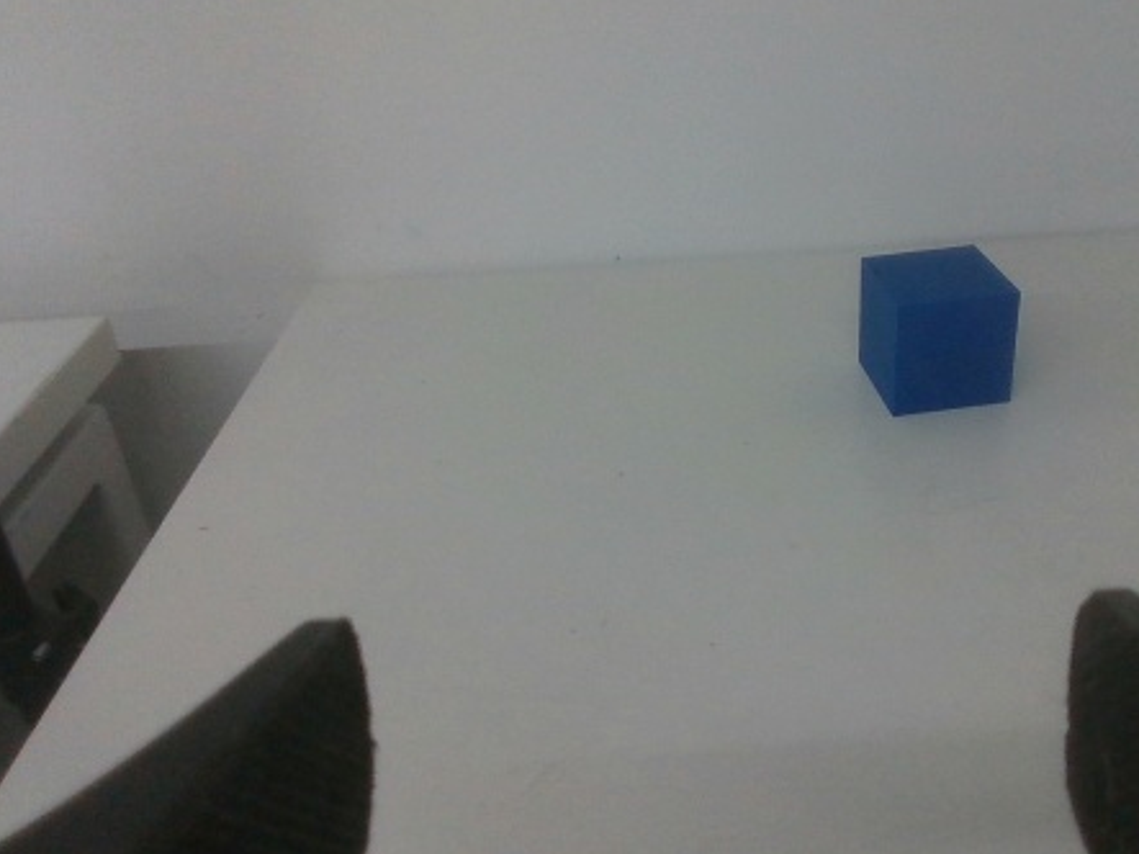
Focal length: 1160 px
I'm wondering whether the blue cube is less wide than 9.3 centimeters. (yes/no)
Yes.
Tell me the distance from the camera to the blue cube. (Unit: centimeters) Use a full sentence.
The z-distance from the camera to the blue cube is 46.4 centimeters.
